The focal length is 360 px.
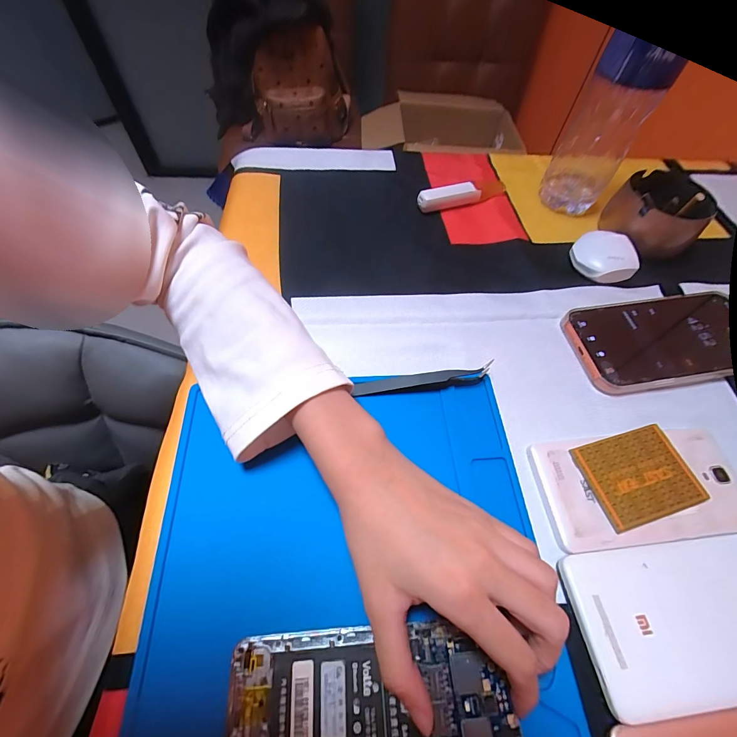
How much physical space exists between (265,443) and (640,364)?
0.298m

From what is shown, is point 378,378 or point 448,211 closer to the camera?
point 378,378

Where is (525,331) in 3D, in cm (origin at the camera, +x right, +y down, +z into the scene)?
(13.8, -3.3, 31.4)

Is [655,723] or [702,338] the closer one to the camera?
[655,723]

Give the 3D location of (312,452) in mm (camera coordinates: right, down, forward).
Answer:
(-33, 49, 209)

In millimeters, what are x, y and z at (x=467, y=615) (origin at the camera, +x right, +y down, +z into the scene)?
(45, 113, 163)

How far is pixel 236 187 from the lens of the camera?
43.1 cm

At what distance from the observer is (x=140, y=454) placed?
48.9 cm

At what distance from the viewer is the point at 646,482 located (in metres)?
0.240

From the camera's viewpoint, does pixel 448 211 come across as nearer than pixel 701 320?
No

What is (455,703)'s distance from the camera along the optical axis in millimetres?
178

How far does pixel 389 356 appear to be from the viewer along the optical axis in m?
0.288

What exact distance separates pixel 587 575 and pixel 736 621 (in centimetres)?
8.1

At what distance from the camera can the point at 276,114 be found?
0.872 m

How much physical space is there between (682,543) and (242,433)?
11.15 inches

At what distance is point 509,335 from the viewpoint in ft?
1.015

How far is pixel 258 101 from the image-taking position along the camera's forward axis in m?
0.922

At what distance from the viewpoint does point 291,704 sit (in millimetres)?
177

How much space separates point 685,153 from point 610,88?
262 millimetres

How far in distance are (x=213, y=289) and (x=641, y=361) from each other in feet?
1.099

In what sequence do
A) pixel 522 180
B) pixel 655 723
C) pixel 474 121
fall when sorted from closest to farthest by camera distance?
pixel 655 723
pixel 522 180
pixel 474 121

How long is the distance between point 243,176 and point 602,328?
40.8cm

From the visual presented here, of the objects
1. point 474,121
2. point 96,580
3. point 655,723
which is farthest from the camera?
point 474,121
